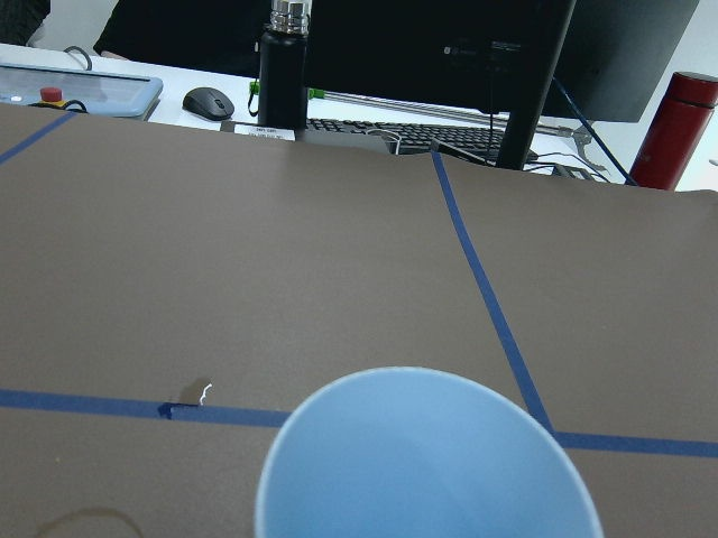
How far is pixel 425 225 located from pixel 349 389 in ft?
0.983

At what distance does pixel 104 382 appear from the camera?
0.252 m

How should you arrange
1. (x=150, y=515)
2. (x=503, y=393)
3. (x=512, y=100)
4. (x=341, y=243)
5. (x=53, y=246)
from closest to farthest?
(x=150, y=515), (x=503, y=393), (x=53, y=246), (x=341, y=243), (x=512, y=100)

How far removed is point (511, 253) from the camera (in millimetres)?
430

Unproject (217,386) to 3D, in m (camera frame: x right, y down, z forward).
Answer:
(-0.072, 0.060, 0.262)

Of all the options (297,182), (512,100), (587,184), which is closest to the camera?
(297,182)

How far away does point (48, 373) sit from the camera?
25.1cm

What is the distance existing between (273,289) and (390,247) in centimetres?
11.2

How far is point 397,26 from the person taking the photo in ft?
2.079

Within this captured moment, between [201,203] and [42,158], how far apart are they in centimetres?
15.6

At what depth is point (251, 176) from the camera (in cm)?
48.5

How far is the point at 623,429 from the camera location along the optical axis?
10.92 inches

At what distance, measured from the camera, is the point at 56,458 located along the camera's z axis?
0.703 ft

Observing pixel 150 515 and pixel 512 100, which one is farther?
pixel 512 100

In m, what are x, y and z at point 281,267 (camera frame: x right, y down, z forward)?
(-0.055, 0.000, 0.362)

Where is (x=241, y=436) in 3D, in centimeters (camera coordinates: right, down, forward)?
(-5.4, 7.8, 23.8)

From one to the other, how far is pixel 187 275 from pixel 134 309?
0.046 m

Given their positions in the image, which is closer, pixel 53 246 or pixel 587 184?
pixel 53 246

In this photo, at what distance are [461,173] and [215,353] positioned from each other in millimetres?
381

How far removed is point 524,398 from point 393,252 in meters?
0.158

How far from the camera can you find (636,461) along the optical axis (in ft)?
0.855

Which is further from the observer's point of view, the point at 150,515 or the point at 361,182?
the point at 361,182

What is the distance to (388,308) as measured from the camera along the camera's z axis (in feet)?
1.113
